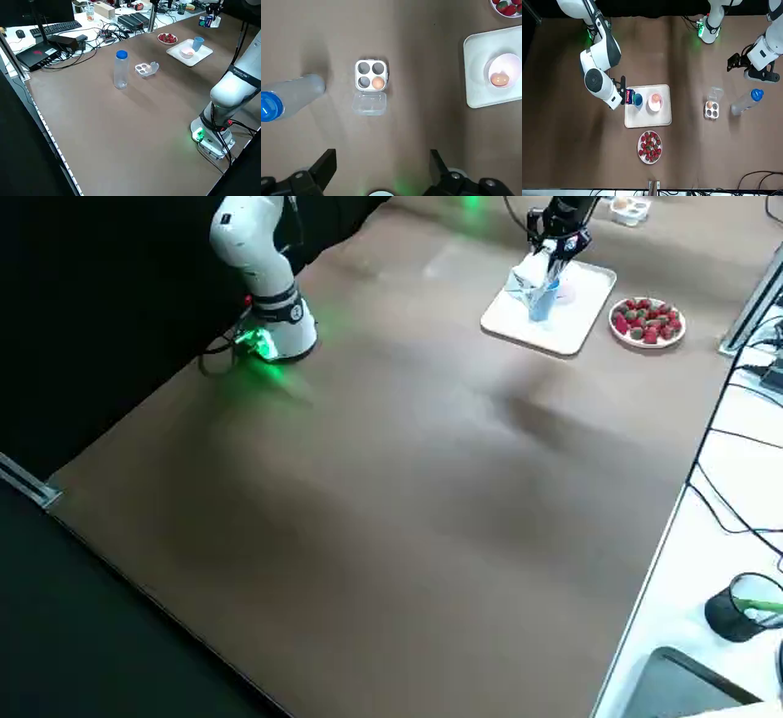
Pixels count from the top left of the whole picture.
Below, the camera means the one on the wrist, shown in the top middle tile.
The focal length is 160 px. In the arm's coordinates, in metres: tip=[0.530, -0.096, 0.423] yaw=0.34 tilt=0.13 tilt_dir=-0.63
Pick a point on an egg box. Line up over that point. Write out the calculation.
Egg box: pixel (370, 75)
Where the gripper would land: (383, 88)
Gap right in the picture ≈ -0.042 m
Gap up in the picture ≈ 0.041 m
Picture right, in the arm's axes = (cos(yaw), sin(yaw)) = (cos(0.34), sin(0.34)) = (0.943, 0.333)
Picture up, in the arm's axes = (-sin(yaw), cos(yaw)) = (-0.333, 0.943)
Move = gap right · picture right + gap up · picture up = -0.042 · (0.943, 0.333) + 0.041 · (-0.333, 0.943) = (-0.053, 0.025) m
Goal = tip + move = (0.530, -0.096) + (-0.053, 0.025) = (0.477, -0.071) m
Distance to move = √((-0.053)² + 0.025²) = 0.059 m
Lined up to begin with (within 0.02 m)? 0.059 ≥ 0.02, so no
